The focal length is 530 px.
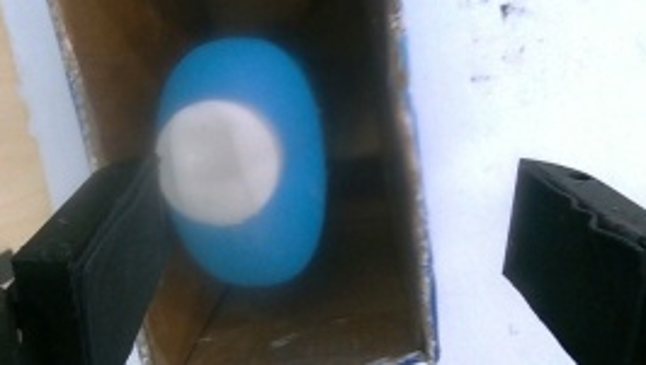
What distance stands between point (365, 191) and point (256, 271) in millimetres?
172

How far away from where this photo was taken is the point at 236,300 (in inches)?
9.72

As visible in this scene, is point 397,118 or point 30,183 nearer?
point 397,118

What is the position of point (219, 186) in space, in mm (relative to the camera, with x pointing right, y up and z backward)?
(-26, -1, -133)

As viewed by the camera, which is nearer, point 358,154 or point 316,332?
point 316,332

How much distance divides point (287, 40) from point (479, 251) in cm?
17.6

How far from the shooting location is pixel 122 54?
0.614ft

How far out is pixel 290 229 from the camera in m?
0.16

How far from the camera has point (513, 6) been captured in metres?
0.31

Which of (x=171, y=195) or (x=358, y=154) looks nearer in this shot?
(x=171, y=195)

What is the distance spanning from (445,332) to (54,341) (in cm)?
31.5

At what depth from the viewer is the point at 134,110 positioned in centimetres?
19.1

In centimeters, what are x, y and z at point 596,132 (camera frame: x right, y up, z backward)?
(16.0, 3.0, -32.1)

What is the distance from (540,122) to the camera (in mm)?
320

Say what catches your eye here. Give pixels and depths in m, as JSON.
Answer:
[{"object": "bottle", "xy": [246, 159], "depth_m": 0.132}, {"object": "open blue box", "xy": [414, 264], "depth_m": 0.171}]

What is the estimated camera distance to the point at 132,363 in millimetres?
369

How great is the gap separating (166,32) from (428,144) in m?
0.17

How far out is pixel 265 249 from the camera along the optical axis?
0.16 m
